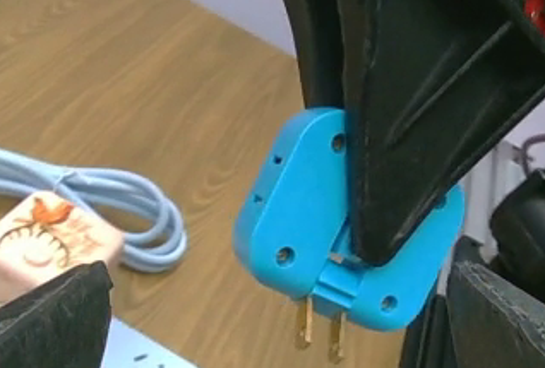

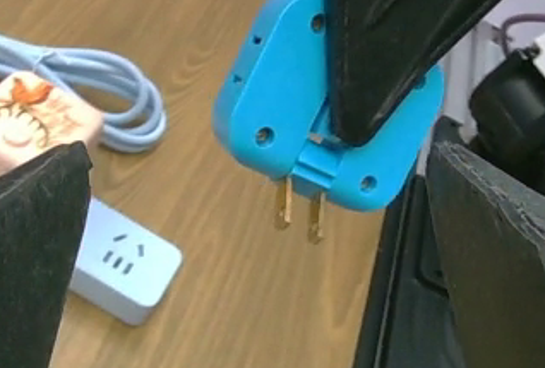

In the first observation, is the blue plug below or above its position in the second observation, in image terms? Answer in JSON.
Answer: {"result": "below"}
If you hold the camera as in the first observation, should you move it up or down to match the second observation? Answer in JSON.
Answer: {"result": "down"}
